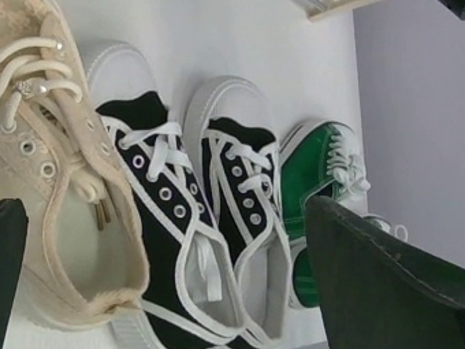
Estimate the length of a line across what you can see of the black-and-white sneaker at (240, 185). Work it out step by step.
Real size: about 22.9 cm
Edges: (217, 78), (275, 344)
Size in the image = sqrt((275 - 217)^2 + (344 - 78)^2) = 272 px
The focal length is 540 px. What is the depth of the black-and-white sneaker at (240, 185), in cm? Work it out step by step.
Distance from the camera = focal length * real size / size in the image = 540 * 22.9 / 272 = 45.5 cm
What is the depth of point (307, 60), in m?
0.701
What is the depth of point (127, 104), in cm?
38.9
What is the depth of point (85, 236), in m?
0.319
